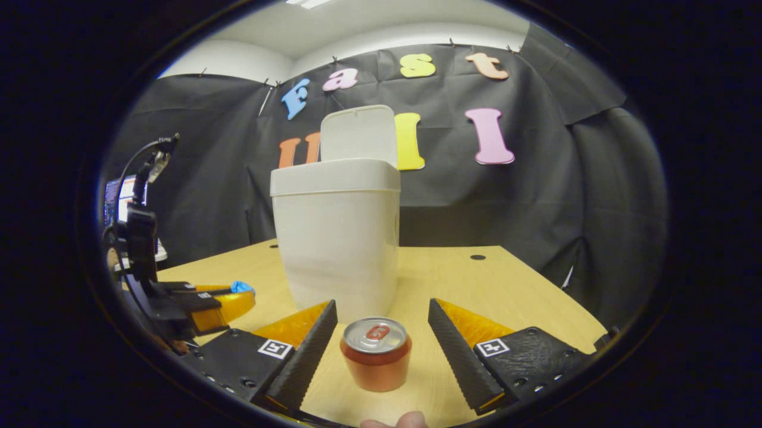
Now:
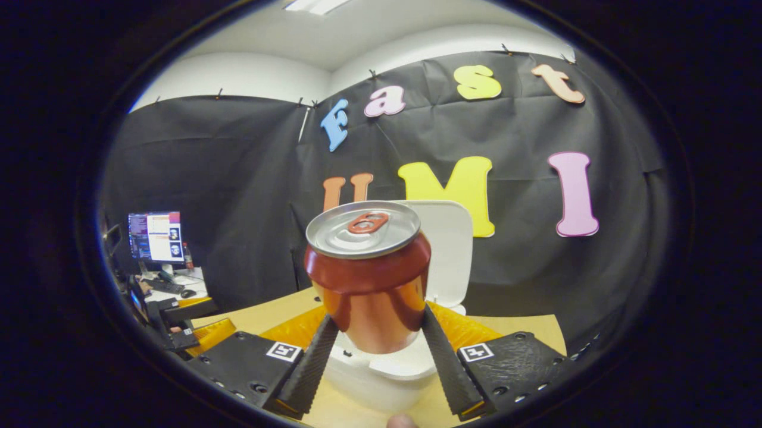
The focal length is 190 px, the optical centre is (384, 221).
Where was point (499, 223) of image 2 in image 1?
[428, 158]
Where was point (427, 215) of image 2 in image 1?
[367, 114]
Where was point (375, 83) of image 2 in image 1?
[335, 66]
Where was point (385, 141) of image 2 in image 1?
[337, 107]
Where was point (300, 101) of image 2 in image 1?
[265, 81]
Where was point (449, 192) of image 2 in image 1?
hidden
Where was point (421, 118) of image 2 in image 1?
[368, 90]
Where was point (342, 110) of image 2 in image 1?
[303, 87]
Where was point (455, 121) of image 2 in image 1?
[395, 91]
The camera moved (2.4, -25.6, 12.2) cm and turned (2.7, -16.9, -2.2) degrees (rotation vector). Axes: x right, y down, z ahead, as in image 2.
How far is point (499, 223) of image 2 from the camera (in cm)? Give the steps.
Match in image 1: (428, 158)
Lens distortion: too large to triangulate
Estimated depth: about 52.8 cm
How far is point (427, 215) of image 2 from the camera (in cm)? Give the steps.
Match in image 1: (367, 114)
Lens distortion: too large to triangulate
Estimated depth: about 26.6 cm
